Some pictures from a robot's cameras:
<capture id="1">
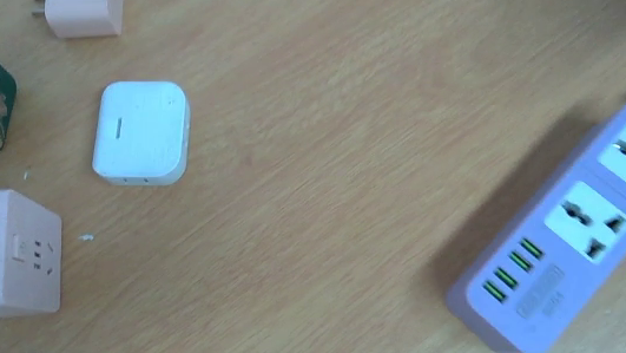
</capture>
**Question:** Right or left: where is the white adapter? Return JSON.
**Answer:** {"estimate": "left"}

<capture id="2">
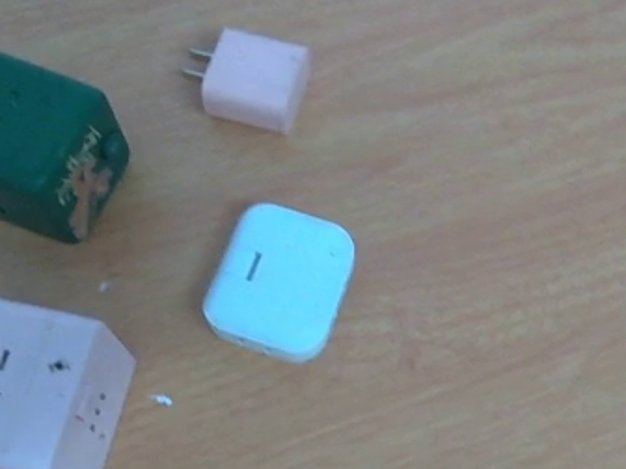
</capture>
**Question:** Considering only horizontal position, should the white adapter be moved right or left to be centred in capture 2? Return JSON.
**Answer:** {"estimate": "right"}

